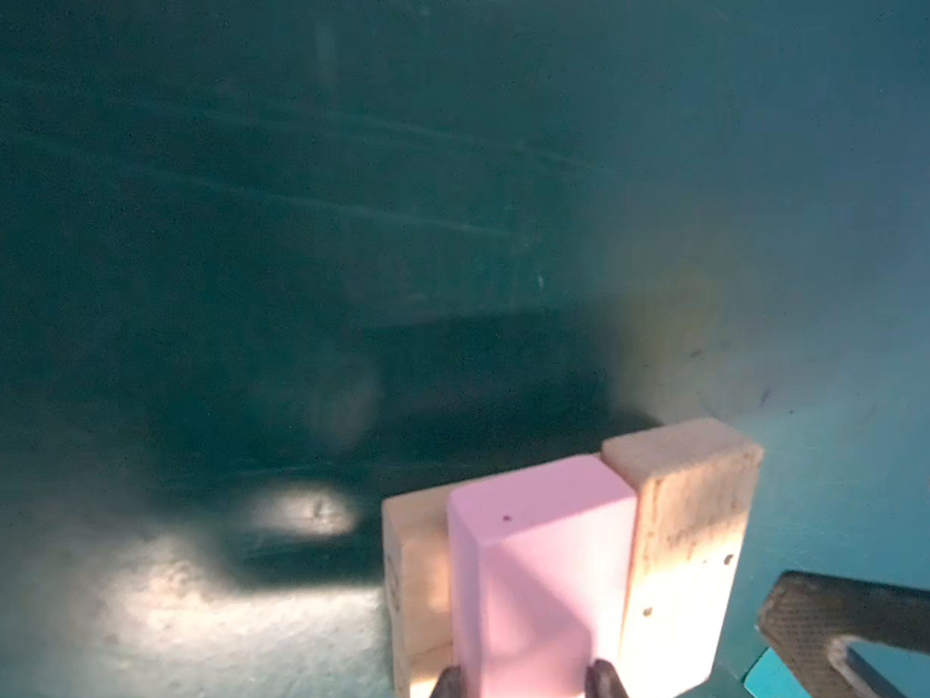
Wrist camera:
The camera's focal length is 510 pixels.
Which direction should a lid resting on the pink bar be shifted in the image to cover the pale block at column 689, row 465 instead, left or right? right
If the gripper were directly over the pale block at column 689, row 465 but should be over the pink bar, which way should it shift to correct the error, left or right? left
